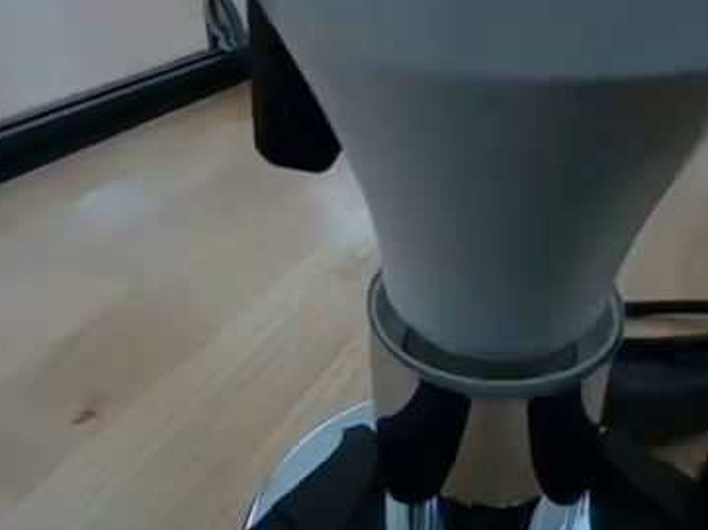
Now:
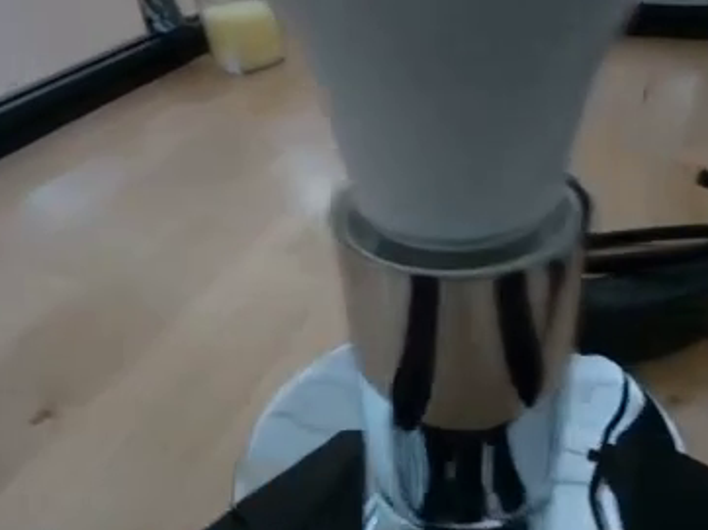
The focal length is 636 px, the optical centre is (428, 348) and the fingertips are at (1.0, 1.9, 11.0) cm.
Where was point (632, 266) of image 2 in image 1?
[656, 352]
